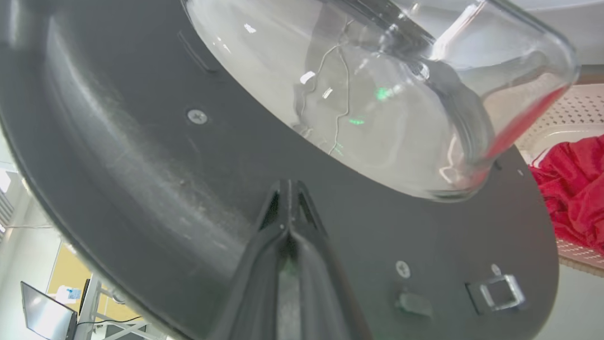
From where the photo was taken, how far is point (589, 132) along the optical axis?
1.506ft

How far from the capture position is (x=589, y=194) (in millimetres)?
388

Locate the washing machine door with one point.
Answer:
(152, 142)

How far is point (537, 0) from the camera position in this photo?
1.132 feet

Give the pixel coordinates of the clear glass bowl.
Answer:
(376, 86)

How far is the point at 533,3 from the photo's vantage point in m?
0.353
